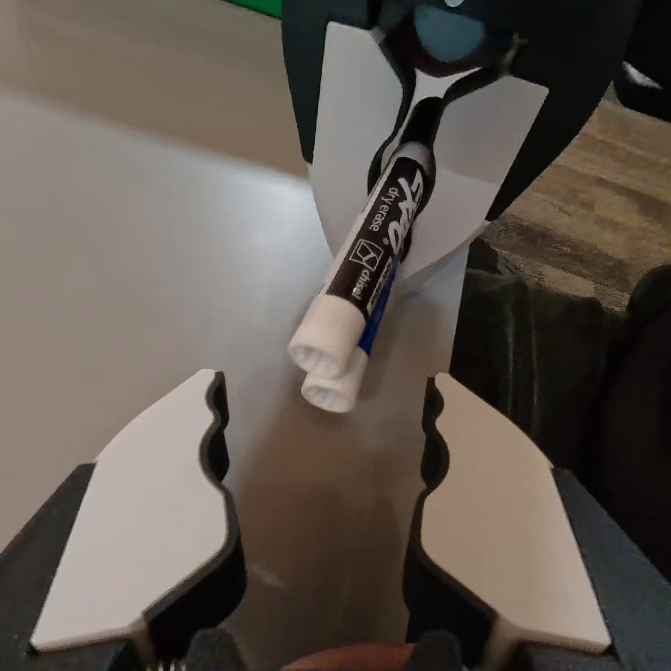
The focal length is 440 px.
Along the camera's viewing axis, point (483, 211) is 0.162 meters out.
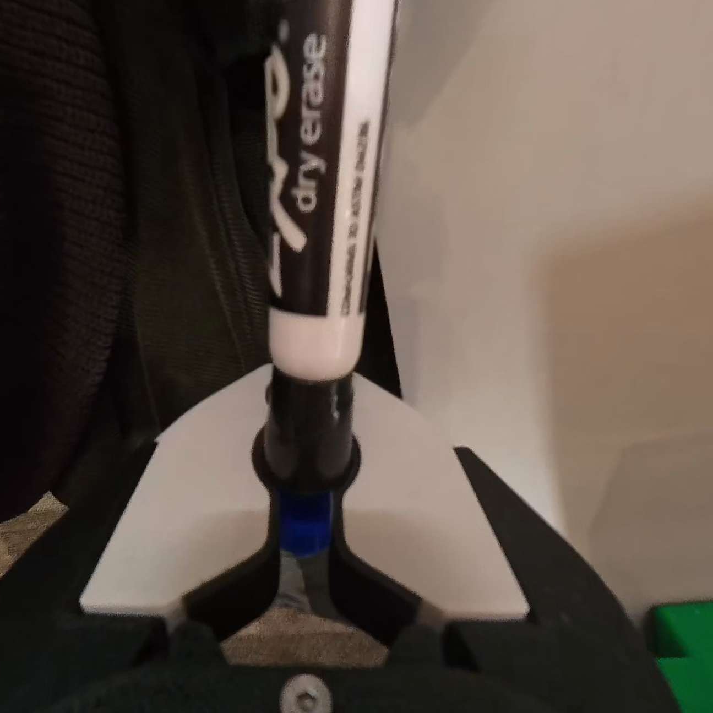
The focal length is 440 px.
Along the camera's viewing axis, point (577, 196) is 0.147 meters out.
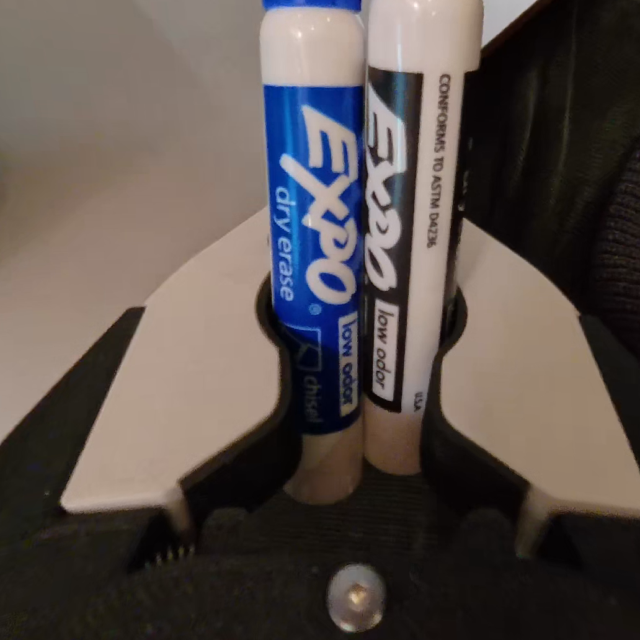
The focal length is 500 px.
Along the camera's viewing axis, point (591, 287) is 0.211 meters out.
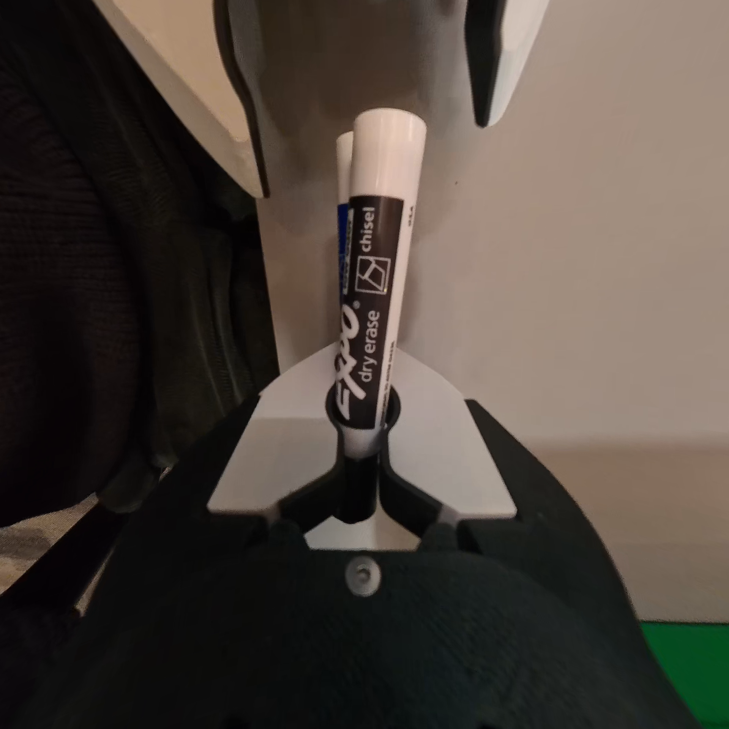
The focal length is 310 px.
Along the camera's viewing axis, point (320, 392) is 0.098 meters out.
